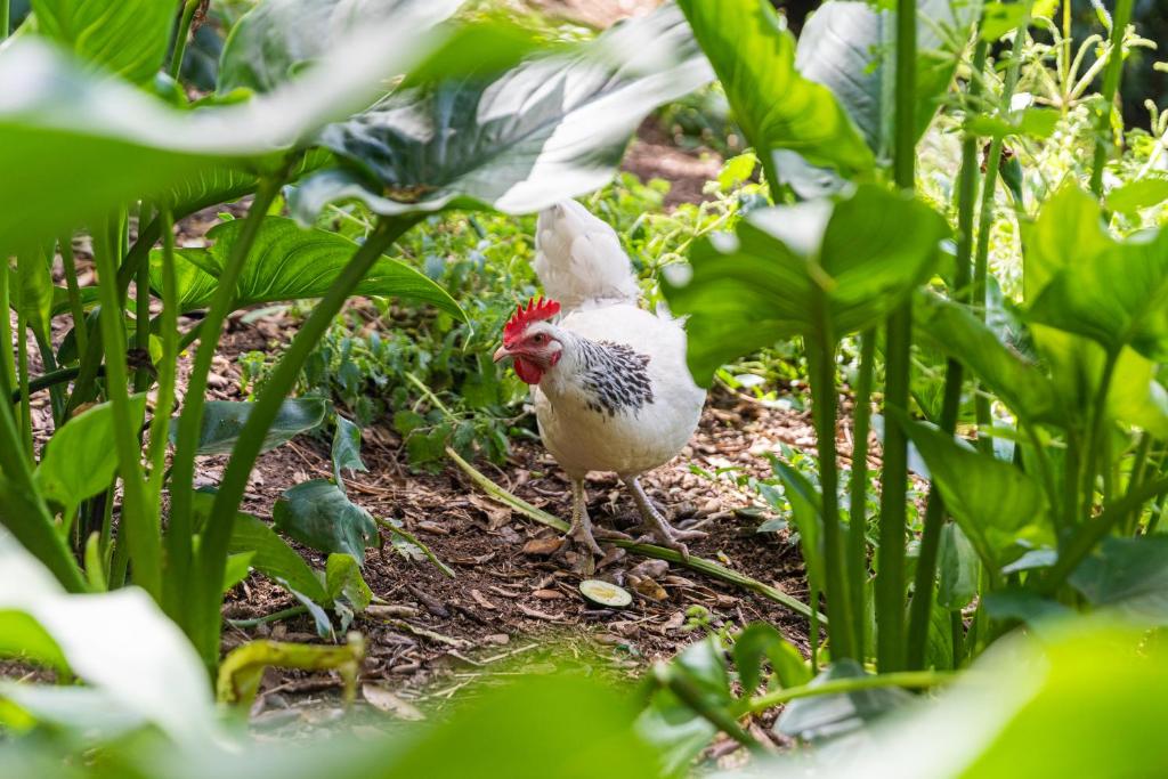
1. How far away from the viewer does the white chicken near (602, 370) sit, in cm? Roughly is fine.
215 centimetres.
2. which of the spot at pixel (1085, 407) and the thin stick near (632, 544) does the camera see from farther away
The thin stick near (632, 544).
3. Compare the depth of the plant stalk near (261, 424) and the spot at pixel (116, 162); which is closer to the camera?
The spot at pixel (116, 162).
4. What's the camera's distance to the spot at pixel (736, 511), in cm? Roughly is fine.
227 centimetres.
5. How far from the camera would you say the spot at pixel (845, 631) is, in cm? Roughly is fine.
141 centimetres.
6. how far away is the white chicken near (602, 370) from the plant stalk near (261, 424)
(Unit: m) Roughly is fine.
0.84 metres.
